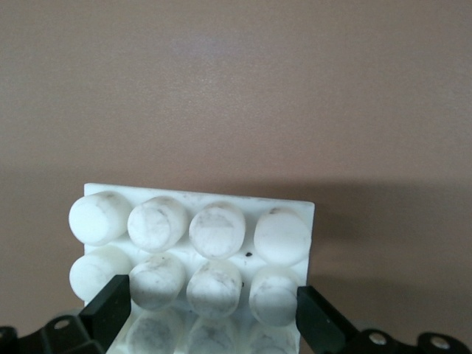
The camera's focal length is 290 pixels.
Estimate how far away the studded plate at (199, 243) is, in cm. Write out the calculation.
True size ≈ 11.0 cm
Edge pixels: (74, 265), (301, 284)
Size in pixels = √((301 - 74)² + (284 - 265)²) = 228 px
Depth = focal length × true size / size in pixels = 290 × 11.0 / 228 = 14.0 cm
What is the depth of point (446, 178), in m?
0.144
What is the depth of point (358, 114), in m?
0.148
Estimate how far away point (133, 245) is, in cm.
14.6
